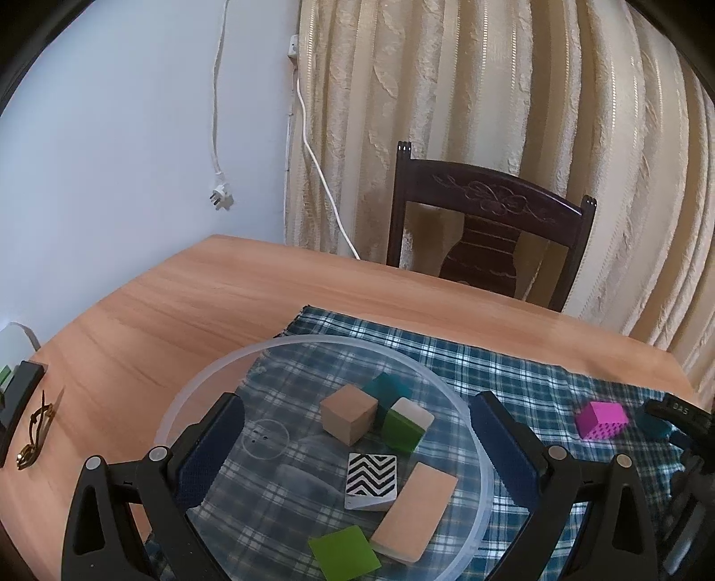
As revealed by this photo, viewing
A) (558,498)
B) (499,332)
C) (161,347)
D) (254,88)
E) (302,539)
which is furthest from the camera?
(254,88)

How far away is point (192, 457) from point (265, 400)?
0.154 m

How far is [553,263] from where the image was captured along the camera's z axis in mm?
479

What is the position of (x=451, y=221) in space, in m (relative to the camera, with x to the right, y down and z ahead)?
(0.214, -0.216, 0.588)

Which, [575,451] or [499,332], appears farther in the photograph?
[499,332]

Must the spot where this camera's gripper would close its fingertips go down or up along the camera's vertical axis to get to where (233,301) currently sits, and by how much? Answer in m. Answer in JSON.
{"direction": "up", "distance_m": 0.052}

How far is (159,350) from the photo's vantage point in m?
0.239

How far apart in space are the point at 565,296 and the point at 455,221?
300 millimetres

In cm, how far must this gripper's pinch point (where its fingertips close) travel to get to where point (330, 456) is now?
8.4

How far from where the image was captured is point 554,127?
378mm

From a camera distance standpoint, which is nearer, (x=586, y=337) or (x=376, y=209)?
(x=586, y=337)

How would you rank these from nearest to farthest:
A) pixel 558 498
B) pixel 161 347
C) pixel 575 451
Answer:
pixel 558 498, pixel 575 451, pixel 161 347

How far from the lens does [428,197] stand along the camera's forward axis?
45.7 centimetres

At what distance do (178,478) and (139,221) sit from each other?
50.2 centimetres

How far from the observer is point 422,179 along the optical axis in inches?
17.56

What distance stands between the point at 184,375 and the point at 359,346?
171mm

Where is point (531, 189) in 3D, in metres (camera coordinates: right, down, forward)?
(0.305, -0.221, 0.382)

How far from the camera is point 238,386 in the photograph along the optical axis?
217 mm

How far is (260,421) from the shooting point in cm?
19.4

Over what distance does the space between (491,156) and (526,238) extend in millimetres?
207

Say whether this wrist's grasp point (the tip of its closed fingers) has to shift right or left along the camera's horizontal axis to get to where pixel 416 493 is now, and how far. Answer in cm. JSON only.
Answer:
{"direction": "right", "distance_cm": 3.3}

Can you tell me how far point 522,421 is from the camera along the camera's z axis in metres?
0.210

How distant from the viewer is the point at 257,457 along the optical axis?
0.168m

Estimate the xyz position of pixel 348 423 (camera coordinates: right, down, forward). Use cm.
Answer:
(-0.7, 7.1, 17.0)

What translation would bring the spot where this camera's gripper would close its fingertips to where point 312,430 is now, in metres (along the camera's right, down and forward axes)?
(-0.035, 0.053, 0.064)

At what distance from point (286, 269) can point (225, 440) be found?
1.159 ft

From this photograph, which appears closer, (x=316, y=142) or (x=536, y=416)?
(x=536, y=416)
